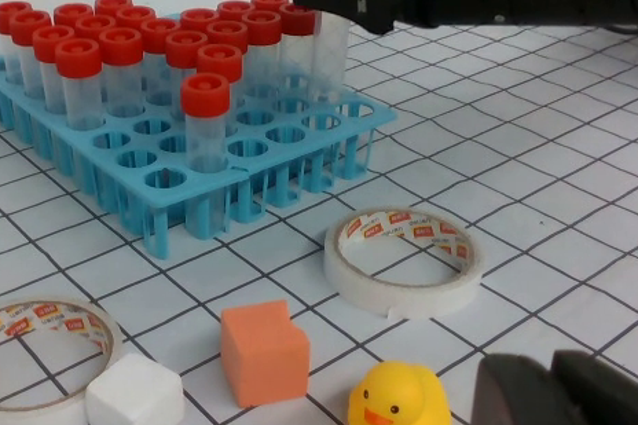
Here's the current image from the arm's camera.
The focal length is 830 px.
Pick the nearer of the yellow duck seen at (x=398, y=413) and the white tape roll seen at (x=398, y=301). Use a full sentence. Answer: Between the yellow duck seen at (x=398, y=413) and the white tape roll seen at (x=398, y=301), the one that comes first in depth is the yellow duck.
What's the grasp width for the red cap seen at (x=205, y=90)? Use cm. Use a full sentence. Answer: The red cap seen at (x=205, y=90) is approximately 2.9 centimeters in width.
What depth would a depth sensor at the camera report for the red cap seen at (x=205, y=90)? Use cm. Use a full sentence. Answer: The camera is separated from the red cap seen at (x=205, y=90) by 49.8 centimeters.
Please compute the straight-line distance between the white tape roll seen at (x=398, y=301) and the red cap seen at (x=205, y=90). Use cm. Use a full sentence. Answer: Between the white tape roll seen at (x=398, y=301) and the red cap seen at (x=205, y=90), the distance is 16.7 centimeters.
